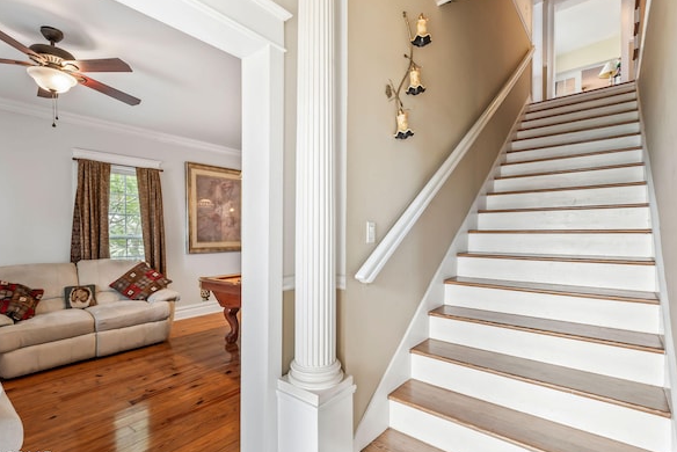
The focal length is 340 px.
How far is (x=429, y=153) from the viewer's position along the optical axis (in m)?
2.27

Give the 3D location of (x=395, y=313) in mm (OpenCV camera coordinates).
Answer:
(310, 477, 1872)

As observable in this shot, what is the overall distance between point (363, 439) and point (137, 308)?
2937mm

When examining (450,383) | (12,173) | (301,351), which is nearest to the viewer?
(301,351)

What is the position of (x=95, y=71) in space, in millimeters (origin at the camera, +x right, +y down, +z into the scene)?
(-1669, -1061, 2344)

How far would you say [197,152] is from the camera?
16.8ft

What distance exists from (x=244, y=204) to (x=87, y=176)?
3.60 m

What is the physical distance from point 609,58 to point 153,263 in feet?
30.1

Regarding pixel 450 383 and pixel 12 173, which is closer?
pixel 450 383

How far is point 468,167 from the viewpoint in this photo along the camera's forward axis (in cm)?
279

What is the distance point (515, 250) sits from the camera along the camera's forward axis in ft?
8.22

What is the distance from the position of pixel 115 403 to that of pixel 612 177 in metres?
4.00

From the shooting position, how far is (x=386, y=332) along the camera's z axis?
70.9 inches

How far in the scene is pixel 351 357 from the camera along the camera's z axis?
1.58m

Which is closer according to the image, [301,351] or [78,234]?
[301,351]

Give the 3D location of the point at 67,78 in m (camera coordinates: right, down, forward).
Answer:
(-1.86, -1.01, 2.34)

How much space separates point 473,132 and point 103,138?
4192mm

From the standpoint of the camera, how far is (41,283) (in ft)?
11.3

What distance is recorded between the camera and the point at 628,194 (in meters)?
2.41

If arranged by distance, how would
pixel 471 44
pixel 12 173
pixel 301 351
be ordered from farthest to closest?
pixel 12 173
pixel 471 44
pixel 301 351

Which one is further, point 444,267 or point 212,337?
point 212,337

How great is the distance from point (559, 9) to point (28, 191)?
8136 mm

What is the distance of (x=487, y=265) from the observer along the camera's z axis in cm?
244
